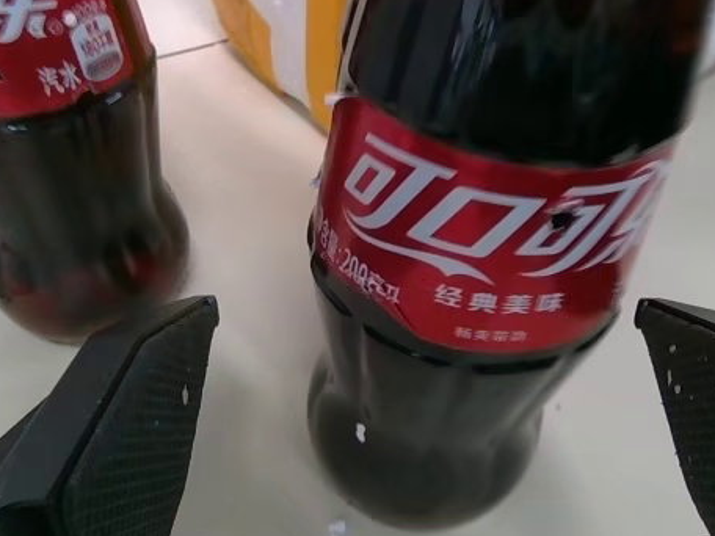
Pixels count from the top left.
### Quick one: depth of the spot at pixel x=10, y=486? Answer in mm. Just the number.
58

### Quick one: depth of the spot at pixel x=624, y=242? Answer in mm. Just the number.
89

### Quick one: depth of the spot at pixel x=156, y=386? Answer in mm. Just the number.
78

